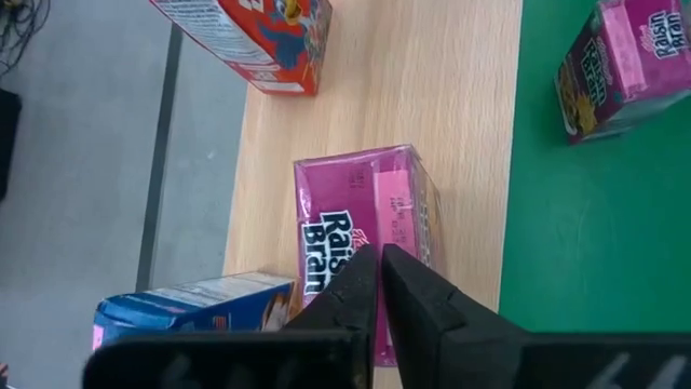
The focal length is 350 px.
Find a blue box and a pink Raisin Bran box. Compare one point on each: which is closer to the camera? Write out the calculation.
Blue box: at (241, 302), depth ≈ 17.5 cm
Pink Raisin Bran box: at (622, 80), depth ≈ 22.1 cm
Compare the depths: 17.5 < 22.1
Answer: blue box
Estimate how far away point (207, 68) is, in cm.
146.0
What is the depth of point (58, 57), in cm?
173.9
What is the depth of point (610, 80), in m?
0.233
